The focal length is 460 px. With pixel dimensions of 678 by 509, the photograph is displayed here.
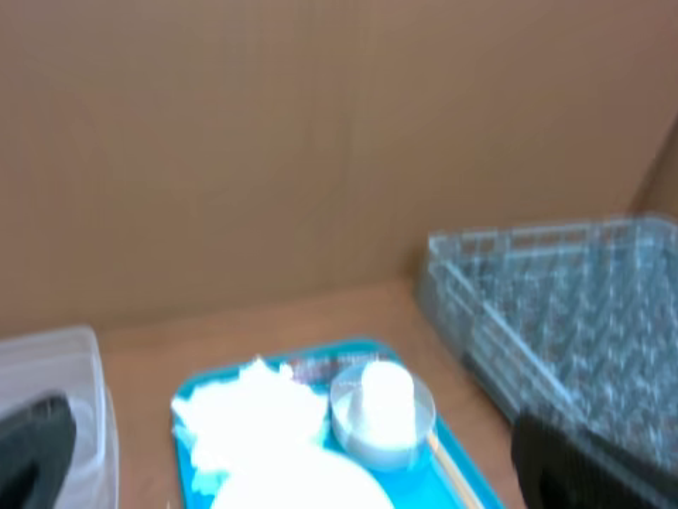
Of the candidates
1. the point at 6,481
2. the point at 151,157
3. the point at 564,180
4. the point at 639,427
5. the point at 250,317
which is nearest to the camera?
the point at 6,481

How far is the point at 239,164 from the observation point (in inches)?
22.77

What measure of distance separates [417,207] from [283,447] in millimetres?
417

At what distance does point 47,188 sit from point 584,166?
2.817 ft

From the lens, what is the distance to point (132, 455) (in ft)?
1.655

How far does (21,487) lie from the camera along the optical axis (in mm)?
76

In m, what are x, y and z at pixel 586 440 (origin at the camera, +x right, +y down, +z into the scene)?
(0.040, 0.030, 0.079)

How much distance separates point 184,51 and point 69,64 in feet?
0.385

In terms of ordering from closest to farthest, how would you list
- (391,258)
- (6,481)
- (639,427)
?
(6,481) < (639,427) < (391,258)

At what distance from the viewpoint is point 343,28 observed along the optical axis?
546 mm

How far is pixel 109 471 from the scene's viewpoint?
422 mm

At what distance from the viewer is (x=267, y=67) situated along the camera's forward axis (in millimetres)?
530

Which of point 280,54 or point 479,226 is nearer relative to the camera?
point 280,54

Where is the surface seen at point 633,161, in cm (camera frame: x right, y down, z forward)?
(55.5, -17.6, 91.9)

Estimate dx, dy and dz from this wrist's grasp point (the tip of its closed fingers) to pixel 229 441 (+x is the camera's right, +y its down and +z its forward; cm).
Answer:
(-11.4, 17.7, 41.2)

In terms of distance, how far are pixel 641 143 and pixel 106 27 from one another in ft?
2.999

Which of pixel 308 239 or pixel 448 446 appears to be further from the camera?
pixel 308 239

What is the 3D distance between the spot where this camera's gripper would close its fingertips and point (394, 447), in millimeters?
449

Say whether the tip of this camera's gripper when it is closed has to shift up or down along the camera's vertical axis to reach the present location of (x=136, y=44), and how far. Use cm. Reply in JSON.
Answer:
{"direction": "up", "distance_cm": 25.4}

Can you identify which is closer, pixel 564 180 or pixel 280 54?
pixel 280 54

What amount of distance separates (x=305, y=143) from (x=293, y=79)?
8.4 centimetres

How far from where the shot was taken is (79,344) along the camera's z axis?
513mm

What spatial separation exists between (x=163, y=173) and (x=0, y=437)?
1.701 feet

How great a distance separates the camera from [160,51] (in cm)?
47.3

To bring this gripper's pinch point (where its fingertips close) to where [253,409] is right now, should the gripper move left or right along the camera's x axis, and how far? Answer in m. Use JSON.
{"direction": "left", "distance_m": 0.094}

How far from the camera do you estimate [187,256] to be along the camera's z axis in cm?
61.9

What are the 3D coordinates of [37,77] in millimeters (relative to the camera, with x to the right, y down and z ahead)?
(-306, -181, 437)
